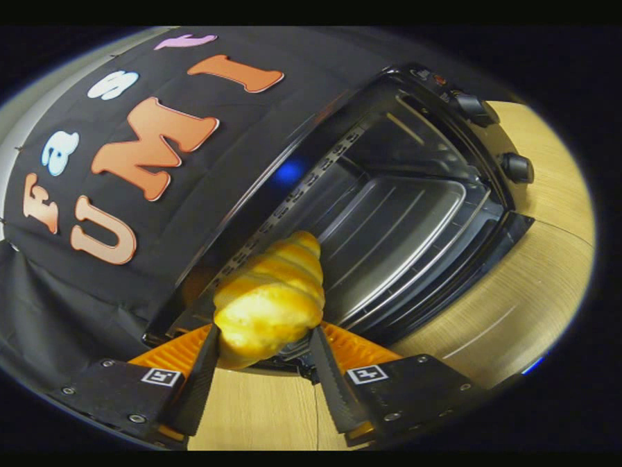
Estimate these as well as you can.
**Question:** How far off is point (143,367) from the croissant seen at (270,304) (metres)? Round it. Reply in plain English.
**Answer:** The straight-line distance between the croissant seen at (270,304) and point (143,367) is 0.08 m.

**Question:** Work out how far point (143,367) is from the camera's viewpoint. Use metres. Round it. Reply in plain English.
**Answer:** The range from the camera to point (143,367) is 0.06 m.

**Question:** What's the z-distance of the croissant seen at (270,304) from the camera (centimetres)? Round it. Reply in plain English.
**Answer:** The croissant seen at (270,304) sits 12 cm from the camera.

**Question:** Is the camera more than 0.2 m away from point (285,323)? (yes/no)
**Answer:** No.

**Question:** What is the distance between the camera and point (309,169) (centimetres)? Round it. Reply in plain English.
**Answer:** The camera is separated from point (309,169) by 13 cm.

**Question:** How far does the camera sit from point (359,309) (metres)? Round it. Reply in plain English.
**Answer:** The camera sees point (359,309) at a depth of 0.21 m.

